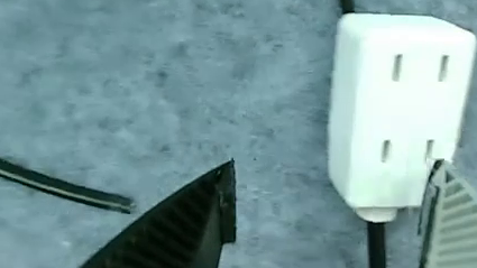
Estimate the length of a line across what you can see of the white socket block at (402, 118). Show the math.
Physical span ≈ 3.4 cm
Edges: (329, 112), (460, 124)
Span in pixels = √((460 - 329)² + (124 - 112)²) = 132 px
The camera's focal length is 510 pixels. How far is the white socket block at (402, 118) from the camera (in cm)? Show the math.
Distance from the camera = focal length × physical span / span in pixels = 510 × 3.4 / 132 = 13.1 cm
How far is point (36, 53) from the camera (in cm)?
14.6
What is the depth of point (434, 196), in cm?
11.4
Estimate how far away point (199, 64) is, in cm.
14.5
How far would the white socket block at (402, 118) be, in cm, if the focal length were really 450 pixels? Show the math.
Distance from the camera = focal length × physical span / span in pixels = 450 × 3.4 / 132 = 11.6 cm
